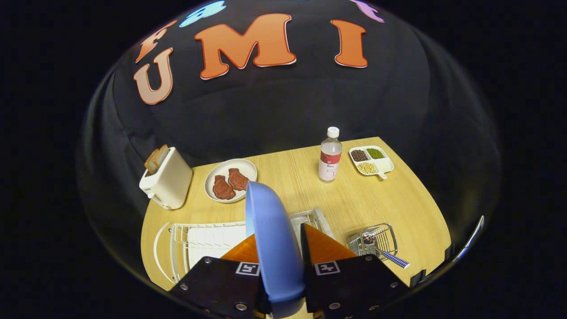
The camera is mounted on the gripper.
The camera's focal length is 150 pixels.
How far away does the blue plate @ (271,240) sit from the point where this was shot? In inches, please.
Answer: Looks like 3.2 in.
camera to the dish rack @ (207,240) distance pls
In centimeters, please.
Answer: 29.3 cm or so.
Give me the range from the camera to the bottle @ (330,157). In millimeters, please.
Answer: Approximately 347 mm.
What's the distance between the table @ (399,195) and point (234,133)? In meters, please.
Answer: They're about 0.646 m apart.
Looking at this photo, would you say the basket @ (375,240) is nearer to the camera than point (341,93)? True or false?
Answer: true
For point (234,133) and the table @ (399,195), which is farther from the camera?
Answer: Point (234,133) is more distant.
